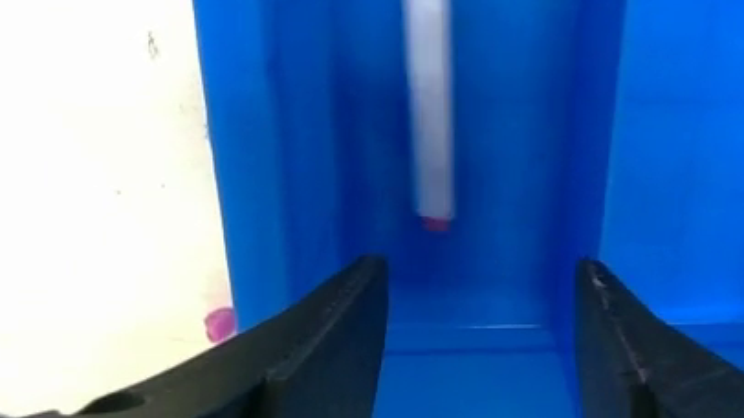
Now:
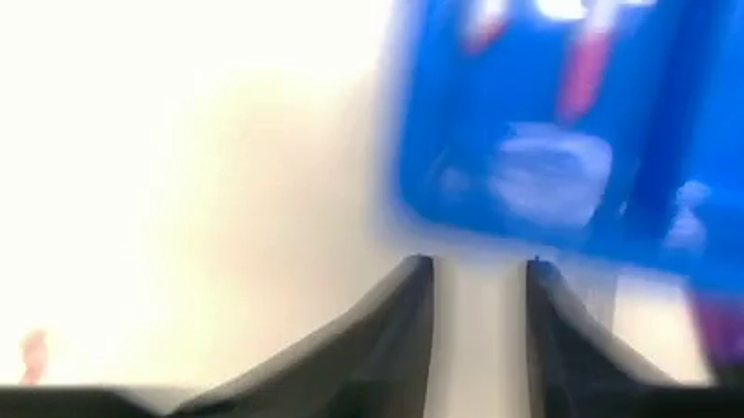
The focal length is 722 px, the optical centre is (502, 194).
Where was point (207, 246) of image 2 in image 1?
out of view
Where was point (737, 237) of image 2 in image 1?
hidden
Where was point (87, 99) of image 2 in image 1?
out of view
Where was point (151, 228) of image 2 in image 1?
out of view
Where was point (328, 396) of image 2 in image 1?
on the gripper
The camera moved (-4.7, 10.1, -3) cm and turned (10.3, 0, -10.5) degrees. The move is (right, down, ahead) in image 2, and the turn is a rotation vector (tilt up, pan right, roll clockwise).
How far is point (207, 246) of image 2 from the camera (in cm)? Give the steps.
Same point in image 1: out of view, so can't triangulate
Estimated depth ≈ 29.6 cm
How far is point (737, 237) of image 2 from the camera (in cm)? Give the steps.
Same point in image 1: hidden, so can't triangulate
Estimated depth ≈ 26.1 cm
